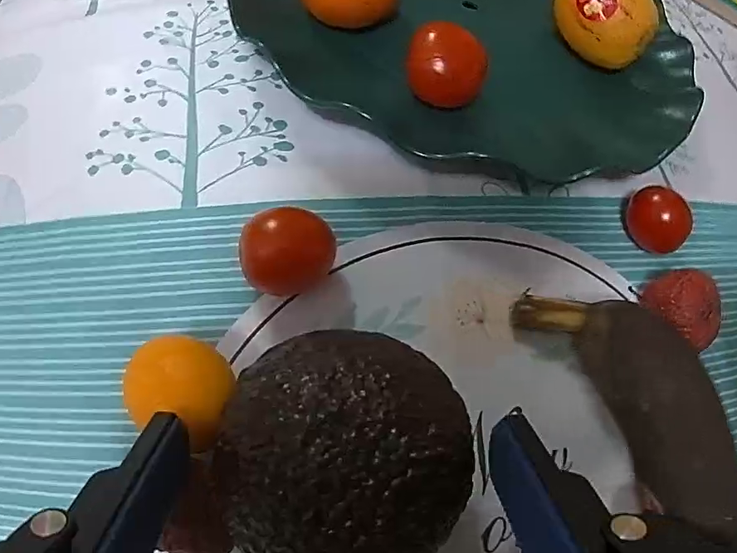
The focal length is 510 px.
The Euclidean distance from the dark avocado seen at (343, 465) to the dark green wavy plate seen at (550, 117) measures 0.175m.
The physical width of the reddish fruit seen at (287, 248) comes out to 0.029m.
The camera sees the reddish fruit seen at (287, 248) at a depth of 0.147m.
